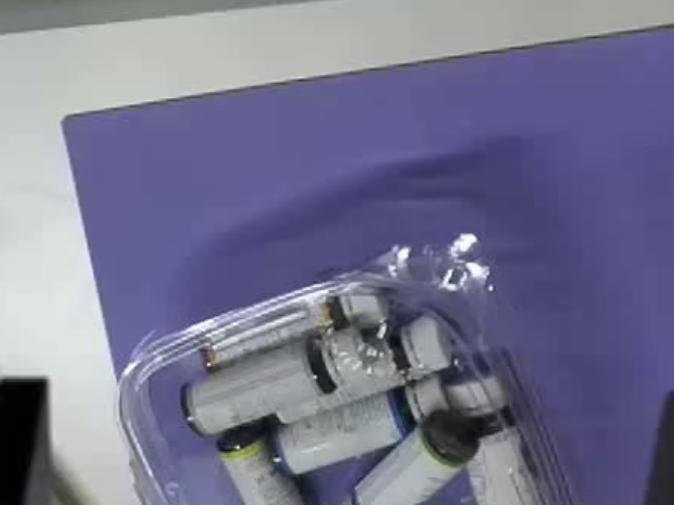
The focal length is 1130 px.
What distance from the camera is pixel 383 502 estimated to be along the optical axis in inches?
19.51

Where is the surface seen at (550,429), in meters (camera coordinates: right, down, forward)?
(0.091, 0.077, 0.510)

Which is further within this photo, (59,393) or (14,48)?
(59,393)

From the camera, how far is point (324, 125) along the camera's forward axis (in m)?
0.475

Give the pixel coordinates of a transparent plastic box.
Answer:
(157, 493)

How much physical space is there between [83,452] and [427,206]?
20.4 cm

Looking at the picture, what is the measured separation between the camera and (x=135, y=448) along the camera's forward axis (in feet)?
1.741

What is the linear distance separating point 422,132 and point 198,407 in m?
0.148

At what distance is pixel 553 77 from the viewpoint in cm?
46.2

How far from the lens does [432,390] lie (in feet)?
1.593

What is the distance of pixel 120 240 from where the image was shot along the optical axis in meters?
0.498

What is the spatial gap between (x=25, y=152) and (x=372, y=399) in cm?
18.6

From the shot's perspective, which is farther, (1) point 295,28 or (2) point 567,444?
(2) point 567,444

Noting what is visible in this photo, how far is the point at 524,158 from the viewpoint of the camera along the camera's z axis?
47.4 cm

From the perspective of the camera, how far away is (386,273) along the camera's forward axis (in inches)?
19.28

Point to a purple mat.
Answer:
(633, 203)

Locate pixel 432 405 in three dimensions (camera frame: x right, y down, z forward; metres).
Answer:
(0.039, 0.065, 0.486)

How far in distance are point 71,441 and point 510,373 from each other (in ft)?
0.683
